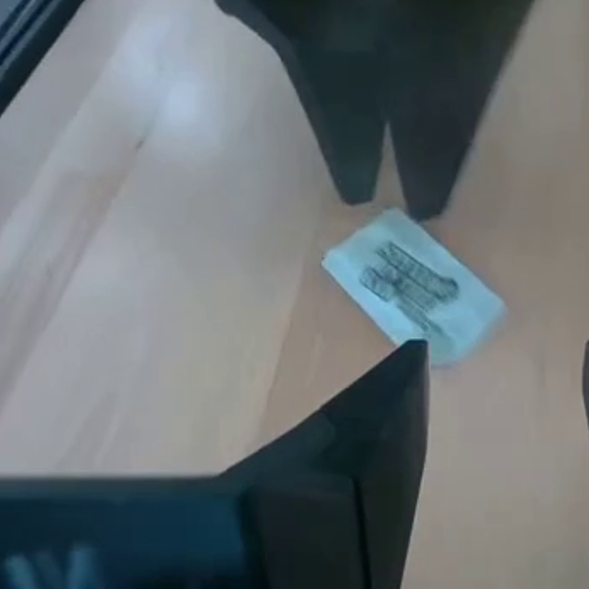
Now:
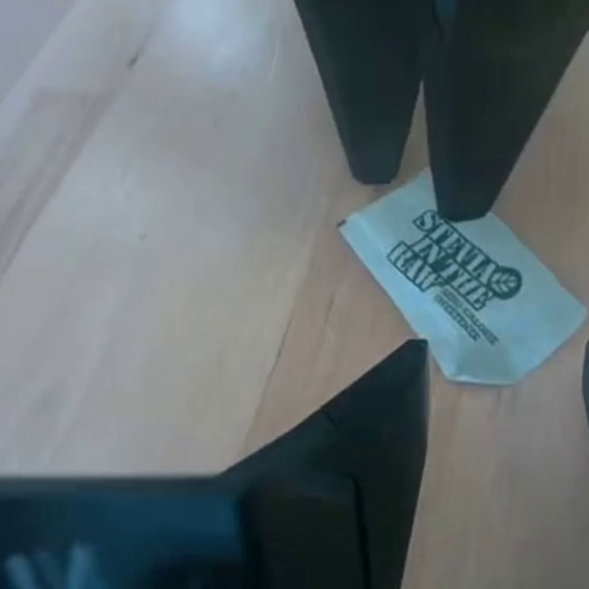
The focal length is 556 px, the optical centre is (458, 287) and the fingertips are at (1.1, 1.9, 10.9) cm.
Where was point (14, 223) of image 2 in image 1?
[53, 280]
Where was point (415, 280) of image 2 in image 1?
[380, 294]
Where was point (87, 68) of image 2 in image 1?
[101, 152]
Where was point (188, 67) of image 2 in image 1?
[185, 146]
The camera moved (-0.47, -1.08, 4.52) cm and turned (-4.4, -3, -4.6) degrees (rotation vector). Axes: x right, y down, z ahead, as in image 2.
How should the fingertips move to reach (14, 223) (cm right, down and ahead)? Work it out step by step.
Same point in image 1: (53, 280)
Lens distortion: small
With the camera's turn undone = (53, 280) rotated by (4.4, 3, 4.6) degrees = (97, 208)
Disparity in x = 97 - 14 = 83 px
Pixels from centre = 97 - 458 = -361 px
Depth = (focal length * move right - pixels from centre * move ahead) / disparity = (556 * (-0.47) - (-361) * 4.52) / 83 = (-261.32 - (-1631.72)) / 83 = 1370.4 / 83 = 16.5 cm
Right of the camera ≈ -13.4 cm
Down from the camera ≈ -1.9 cm
Offset = (right, down, depth) - fingertips = (-13.4, -1.9, 16.5) - (1.1, 1.9, 10.9) = (-14.5, -3.8, 5.6) cm
Between the fingers? no
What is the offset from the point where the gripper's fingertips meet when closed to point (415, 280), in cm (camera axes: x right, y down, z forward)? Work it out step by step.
Same point in image 1: (380, 294)
Lens distortion: small
With the camera's turn undone = (380, 294) rotated by (4.4, 3, 4.6) degrees = (411, 246)
Disparity in y = 246 - 280 = -34 px
Pixels from centre = 246 - 287 = -41 px
Depth = (focal length * move down - pixels from centre * move ahead) / disparity = (556 * (-1.08) - (-41) * 4.52) / (-34) = (-600.48 - (-185.32)) / (-34) = -415.16 / (-34) = 12.2 cm
Right of the camera = (x - centre x) * depth / focal length = (415 - 458) * 12.2 / 556 = -0.9 cm
Down from the camera = (y - centre y) * depth / focal length = (280 - 287) * 12.2 / 556 = -0.2 cm
Offset = (right, down, depth) - fingertips = (-0.9, -0.2, 12.2) - (1.1, 1.9, 10.9) = (-2.0, -2.1, 1.3) cm
Between the fingers? no
